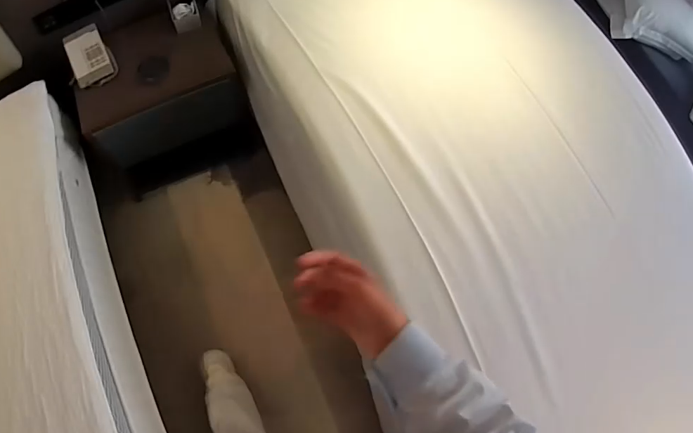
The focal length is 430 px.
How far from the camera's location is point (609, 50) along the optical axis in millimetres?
1276

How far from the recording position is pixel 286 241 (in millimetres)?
1598

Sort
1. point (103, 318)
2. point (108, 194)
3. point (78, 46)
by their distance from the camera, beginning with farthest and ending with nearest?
point (108, 194)
point (78, 46)
point (103, 318)

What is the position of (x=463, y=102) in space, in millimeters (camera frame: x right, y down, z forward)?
(309, -294, 1061)

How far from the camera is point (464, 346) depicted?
2.768 feet

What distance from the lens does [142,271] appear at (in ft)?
4.943

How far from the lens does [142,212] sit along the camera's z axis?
151.0cm

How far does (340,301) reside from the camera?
0.442m

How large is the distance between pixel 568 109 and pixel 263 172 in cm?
108.2

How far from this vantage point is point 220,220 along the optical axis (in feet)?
4.782

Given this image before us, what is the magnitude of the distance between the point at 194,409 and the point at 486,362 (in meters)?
0.946

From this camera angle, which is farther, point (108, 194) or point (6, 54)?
point (108, 194)

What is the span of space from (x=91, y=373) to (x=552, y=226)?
1112 mm

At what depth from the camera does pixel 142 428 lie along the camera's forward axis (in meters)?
0.844

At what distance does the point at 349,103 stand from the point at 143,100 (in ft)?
1.970

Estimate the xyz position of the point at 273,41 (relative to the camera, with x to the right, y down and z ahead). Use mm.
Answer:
(-182, -490, 1116)

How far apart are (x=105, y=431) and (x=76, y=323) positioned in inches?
9.68

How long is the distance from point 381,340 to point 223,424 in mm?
850

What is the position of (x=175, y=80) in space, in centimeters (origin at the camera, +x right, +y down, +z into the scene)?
(-48.5, -41.5, 116.2)

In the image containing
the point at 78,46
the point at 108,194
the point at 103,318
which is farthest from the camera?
the point at 108,194

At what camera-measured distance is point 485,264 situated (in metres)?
0.914

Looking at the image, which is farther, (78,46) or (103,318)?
(78,46)
